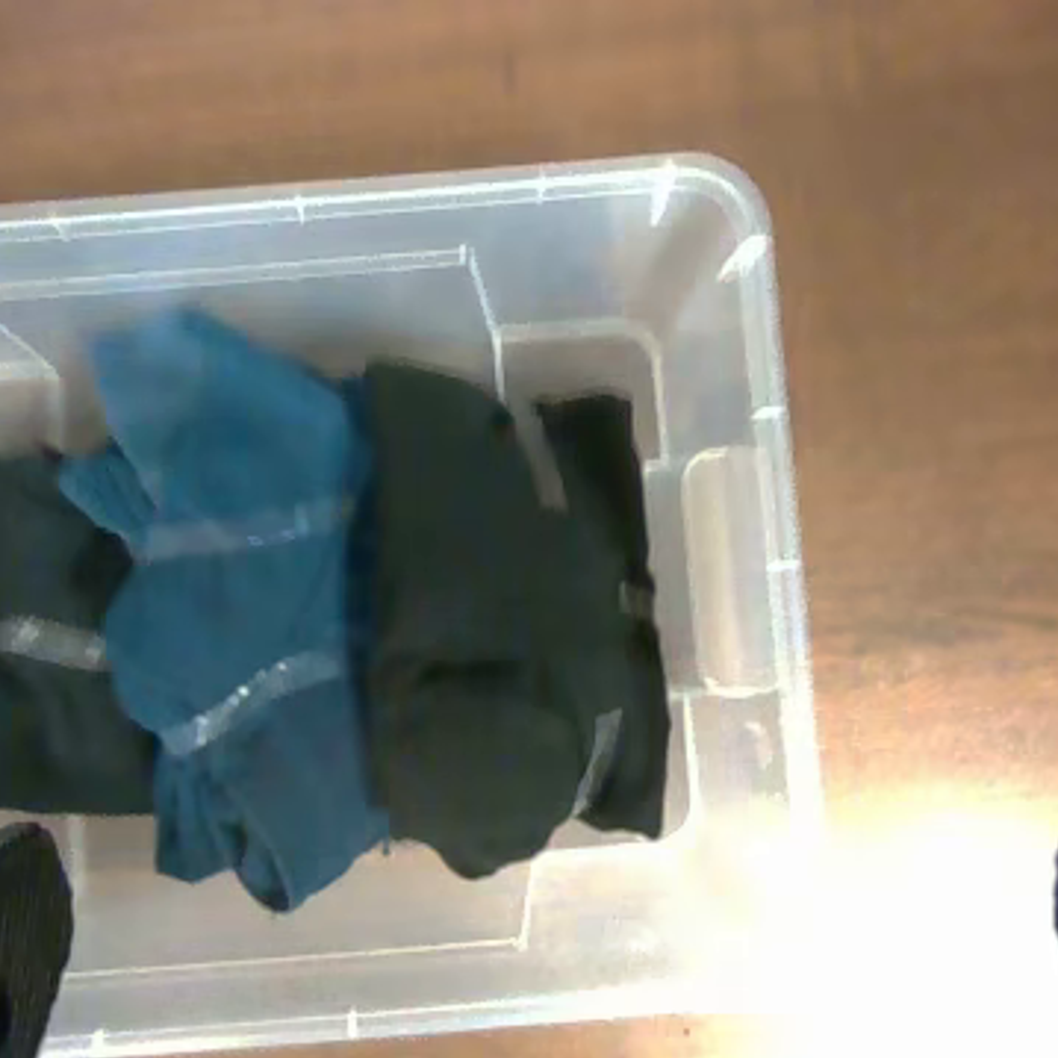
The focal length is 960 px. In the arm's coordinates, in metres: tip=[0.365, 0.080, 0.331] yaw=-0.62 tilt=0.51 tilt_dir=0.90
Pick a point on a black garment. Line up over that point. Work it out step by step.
Black garment: at (514, 673)
Going straight down, the gripper lands at: (508, 680)
Offset right in the picture: about 0.002 m
Offset up in the picture: about 0.003 m
Picture right, in the arm's axes = (cos(yaw), sin(yaw)) = (cos(-0.62), sin(-0.62)) = (0.814, -0.581)
Picture up, in the arm's axes = (-sin(yaw), cos(yaw)) = (0.581, 0.814)
Move = offset right * picture right + offset up * picture up = 0.002 * (0.814, -0.581) + 0.003 * (0.581, 0.814) = (0.003, 0.001) m
Goal = tip + move = (0.365, 0.080) + (0.003, 0.001) = (0.368, 0.081) m
Length of the move = sqrt(0.003^2 + 0.001^2) = 0.003 m
Lined up already (within 0.02 m)? 0.003 < 0.02, so yes
